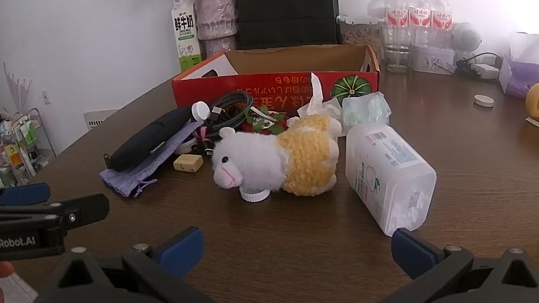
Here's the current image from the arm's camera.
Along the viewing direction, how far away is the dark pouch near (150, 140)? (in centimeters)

About 32.4 centimetres

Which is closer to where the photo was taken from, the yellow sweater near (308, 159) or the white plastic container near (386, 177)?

The white plastic container

